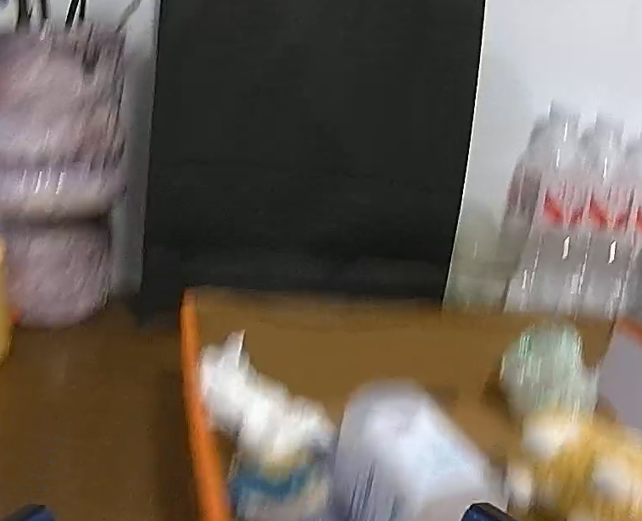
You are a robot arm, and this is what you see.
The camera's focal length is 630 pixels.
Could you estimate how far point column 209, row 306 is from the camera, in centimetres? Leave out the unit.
37.5

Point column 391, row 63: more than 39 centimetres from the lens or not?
Yes.

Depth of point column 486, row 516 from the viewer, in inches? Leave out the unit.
4.9

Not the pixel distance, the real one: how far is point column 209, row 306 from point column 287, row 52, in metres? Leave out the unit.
0.216

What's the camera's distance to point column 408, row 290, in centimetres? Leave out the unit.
53.5

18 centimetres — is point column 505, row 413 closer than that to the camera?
No.

